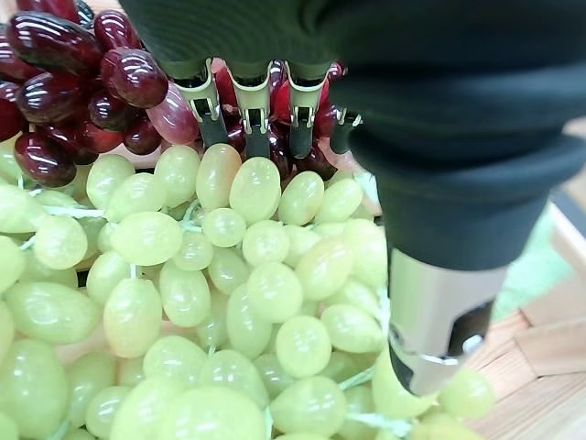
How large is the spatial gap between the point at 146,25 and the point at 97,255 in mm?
119

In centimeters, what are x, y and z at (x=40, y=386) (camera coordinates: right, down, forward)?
(-10.2, 5.9, 11.3)

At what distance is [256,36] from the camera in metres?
0.066

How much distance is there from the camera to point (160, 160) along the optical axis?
0.474 ft

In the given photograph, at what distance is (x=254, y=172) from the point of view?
13.2 cm

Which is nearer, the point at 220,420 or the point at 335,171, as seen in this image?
the point at 220,420

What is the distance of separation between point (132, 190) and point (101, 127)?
3.0cm

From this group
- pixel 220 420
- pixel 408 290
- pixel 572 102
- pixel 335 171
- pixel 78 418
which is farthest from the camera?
pixel 335 171

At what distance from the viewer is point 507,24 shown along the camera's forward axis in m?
0.037

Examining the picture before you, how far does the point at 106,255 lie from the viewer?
0.447ft

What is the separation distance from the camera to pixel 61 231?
128 millimetres

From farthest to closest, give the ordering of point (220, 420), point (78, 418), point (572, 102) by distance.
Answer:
point (78, 418), point (220, 420), point (572, 102)

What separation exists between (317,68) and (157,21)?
0.184 feet

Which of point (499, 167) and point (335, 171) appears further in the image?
point (335, 171)

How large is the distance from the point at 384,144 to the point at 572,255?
6.38 inches

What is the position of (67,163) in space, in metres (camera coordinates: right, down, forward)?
(-0.109, -0.034, 0.136)

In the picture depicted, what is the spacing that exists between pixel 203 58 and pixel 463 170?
0.075 meters

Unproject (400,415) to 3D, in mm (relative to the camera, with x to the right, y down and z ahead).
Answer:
(39, 69, 110)

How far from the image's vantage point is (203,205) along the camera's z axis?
0.465 feet

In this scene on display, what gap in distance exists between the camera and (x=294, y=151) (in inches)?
6.17

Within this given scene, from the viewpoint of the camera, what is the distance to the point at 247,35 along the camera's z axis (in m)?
0.066

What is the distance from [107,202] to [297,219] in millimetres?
94
